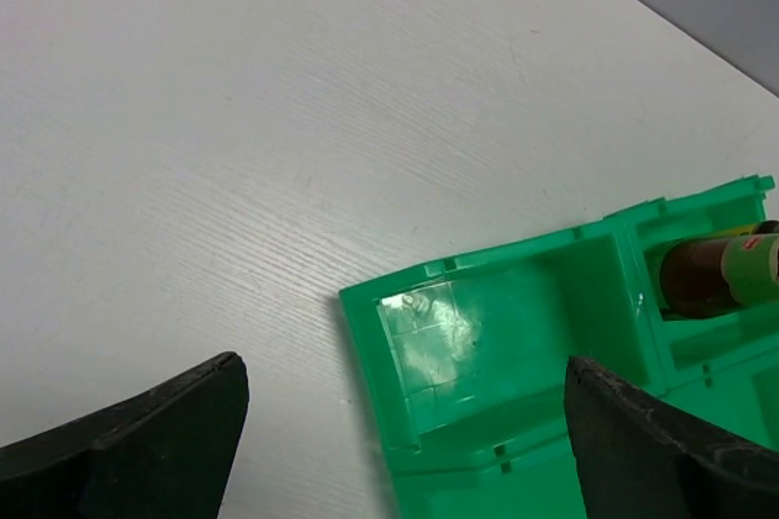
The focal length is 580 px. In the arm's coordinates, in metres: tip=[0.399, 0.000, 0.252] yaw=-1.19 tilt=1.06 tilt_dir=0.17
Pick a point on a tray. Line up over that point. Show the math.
Tray: pixel (479, 385)
Spot straight below the gripper: (290, 376)
Error right in the picture ≈ 0.131 m
Error up in the picture ≈ -0.006 m
Picture right, in the arm's axes = (cos(yaw), sin(yaw)) = (cos(-1.19), sin(-1.19)) = (0.372, -0.928)
Picture up, in the arm's axes = (-sin(yaw), cos(yaw)) = (0.928, 0.372)
Move = error right × picture right + error up × picture up = 0.131 × (0.372, -0.928) + (-0.006) × (0.928, 0.372) = (0.043, -0.124) m
Goal = tip + move = (0.399, 0.000) + (0.043, -0.124) = (0.442, -0.124) m
Distance to move = √(0.043² + (-0.124)²) = 0.131 m
Lined up before the move (within 0.02 m)? 0.131 ≥ 0.02, so no
